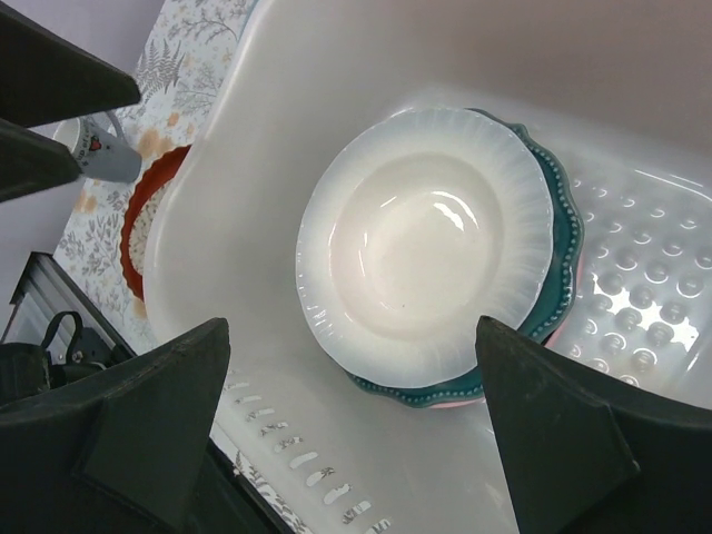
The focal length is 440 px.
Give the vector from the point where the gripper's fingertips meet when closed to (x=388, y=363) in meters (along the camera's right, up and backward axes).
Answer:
(0.022, -0.038, -0.124)

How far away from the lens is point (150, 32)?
678mm

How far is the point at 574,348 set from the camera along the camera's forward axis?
28.1 centimetres

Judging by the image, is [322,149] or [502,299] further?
[322,149]

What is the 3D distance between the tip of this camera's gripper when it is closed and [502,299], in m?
0.12

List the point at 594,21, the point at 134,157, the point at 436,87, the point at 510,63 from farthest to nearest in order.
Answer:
the point at 134,157
the point at 436,87
the point at 510,63
the point at 594,21

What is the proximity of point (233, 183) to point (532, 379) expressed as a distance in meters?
0.27

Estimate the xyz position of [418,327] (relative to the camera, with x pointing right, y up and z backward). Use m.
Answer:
(0.040, -0.036, -0.283)

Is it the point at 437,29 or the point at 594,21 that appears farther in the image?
the point at 437,29

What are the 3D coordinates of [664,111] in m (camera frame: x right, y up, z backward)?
(0.176, 0.092, -0.247)

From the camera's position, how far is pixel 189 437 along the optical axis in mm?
113

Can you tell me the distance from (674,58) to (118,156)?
577 mm

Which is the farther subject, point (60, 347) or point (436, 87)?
point (60, 347)

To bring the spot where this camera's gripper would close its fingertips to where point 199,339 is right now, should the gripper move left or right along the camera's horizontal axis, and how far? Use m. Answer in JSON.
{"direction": "left", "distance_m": 0.042}

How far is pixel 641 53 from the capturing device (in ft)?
0.71

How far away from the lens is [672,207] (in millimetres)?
268

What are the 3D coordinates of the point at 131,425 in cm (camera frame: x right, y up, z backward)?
(-4.4, -3.0, -8.5)

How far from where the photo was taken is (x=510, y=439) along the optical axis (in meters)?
0.12

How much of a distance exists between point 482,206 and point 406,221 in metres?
0.06

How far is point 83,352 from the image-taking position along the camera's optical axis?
22.23 inches

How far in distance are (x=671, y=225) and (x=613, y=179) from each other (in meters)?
0.04

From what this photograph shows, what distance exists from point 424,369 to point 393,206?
0.12m

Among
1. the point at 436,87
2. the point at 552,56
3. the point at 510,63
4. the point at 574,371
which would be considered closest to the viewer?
the point at 574,371

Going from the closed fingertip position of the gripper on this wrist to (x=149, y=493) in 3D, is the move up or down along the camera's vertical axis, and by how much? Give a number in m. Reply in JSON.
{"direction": "down", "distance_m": 0.028}

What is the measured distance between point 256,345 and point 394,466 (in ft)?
0.40

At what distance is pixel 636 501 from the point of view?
6.5 centimetres

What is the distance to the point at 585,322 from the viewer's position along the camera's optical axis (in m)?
0.28
